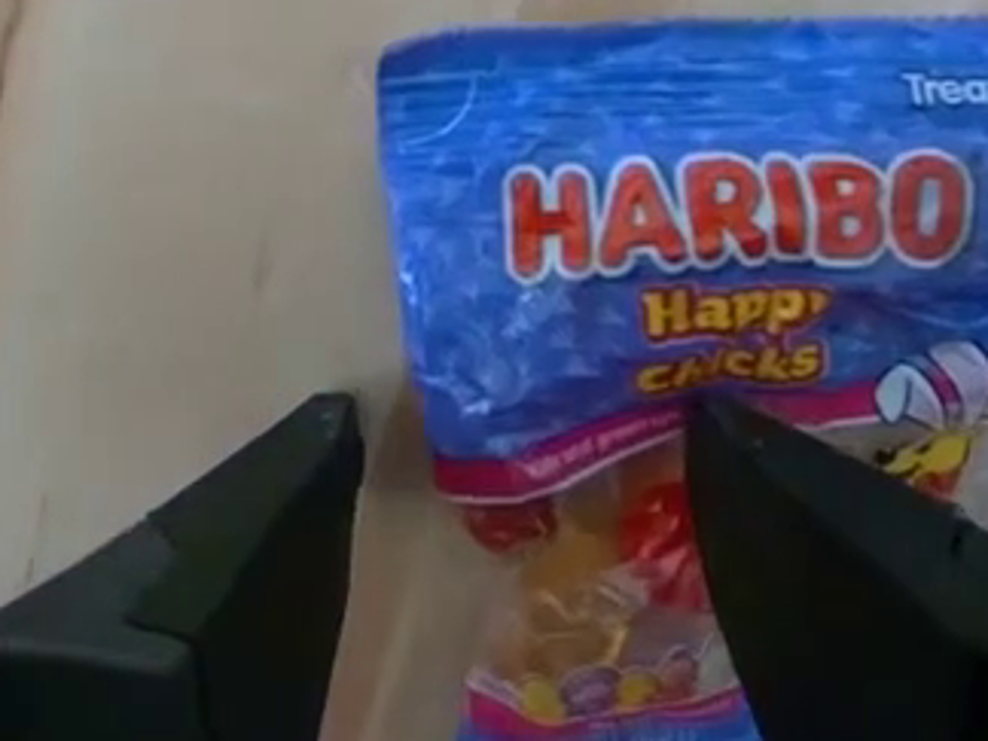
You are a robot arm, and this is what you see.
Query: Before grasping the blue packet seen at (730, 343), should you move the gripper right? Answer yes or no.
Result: Yes.
